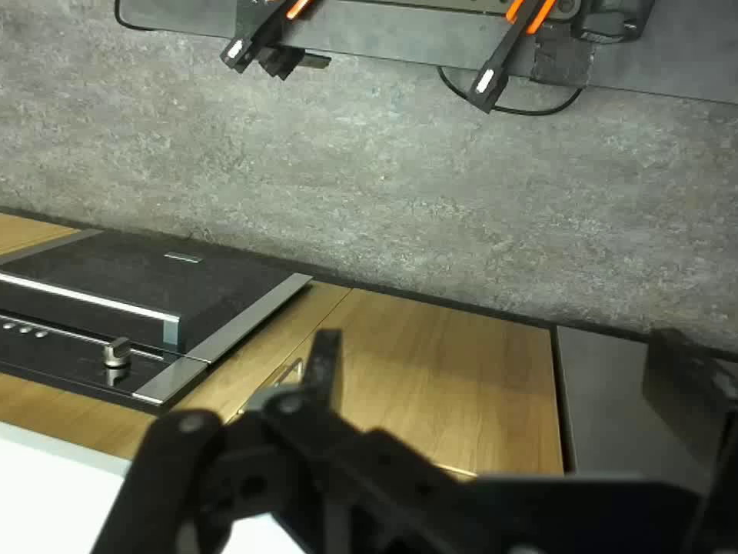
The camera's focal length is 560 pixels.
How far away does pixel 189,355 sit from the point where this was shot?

approx. 89.4 cm

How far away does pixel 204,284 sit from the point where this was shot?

approx. 116.9 cm

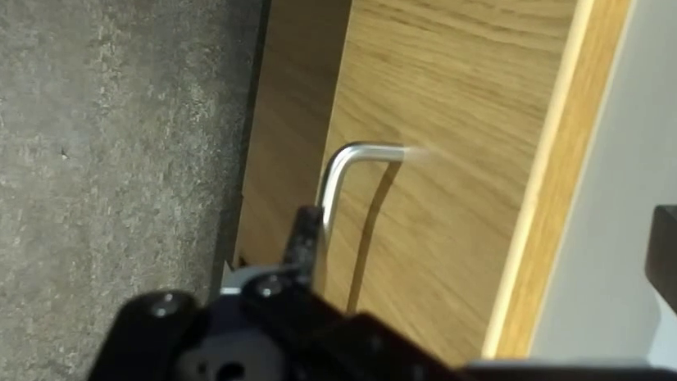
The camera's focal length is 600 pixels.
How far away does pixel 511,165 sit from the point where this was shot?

approx. 18.2 cm

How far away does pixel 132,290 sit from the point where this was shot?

approx. 104.3 cm

